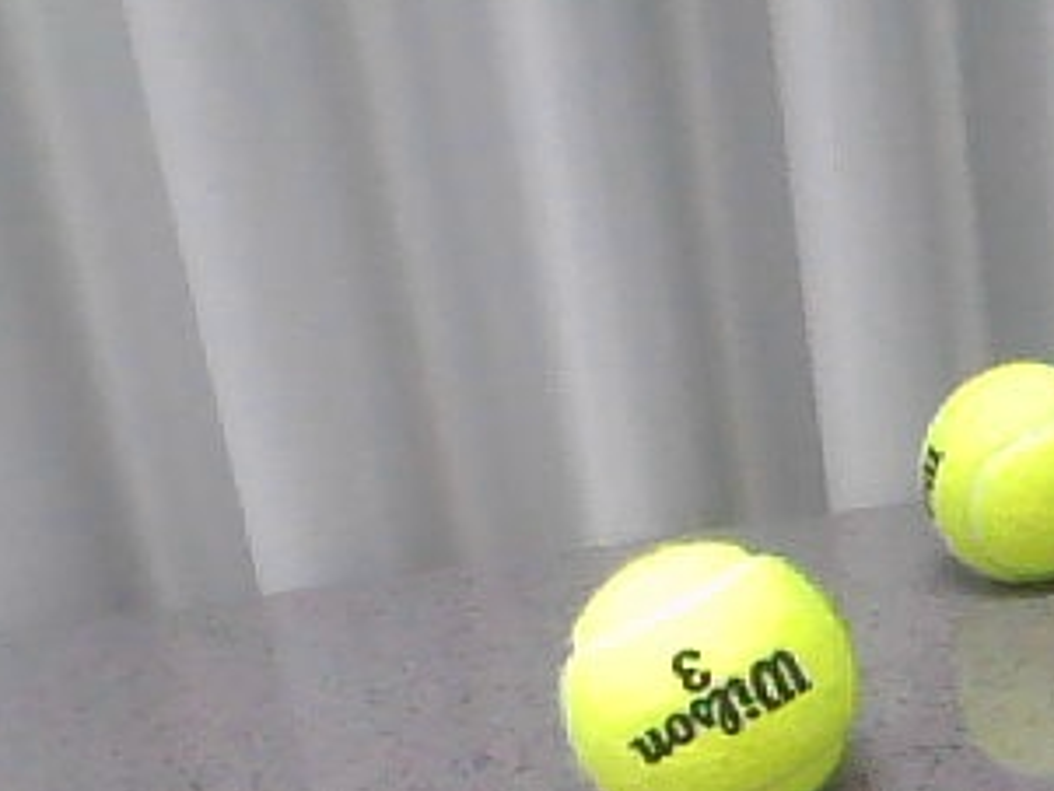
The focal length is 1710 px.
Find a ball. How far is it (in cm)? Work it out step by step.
Pixel: (705, 670)
Opposite edges: (570, 652), (850, 729)
Size in pixels = √((850 - 570)² + (729 - 652)²) = 290 px
Actual size ≈ 6.5 cm
Distance from the camera = focal length × actual size / size in pixels = 1710 × 6.5 / 290 = 38.3 cm
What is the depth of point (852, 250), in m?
0.644
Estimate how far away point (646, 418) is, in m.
0.664
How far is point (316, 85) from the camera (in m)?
0.635
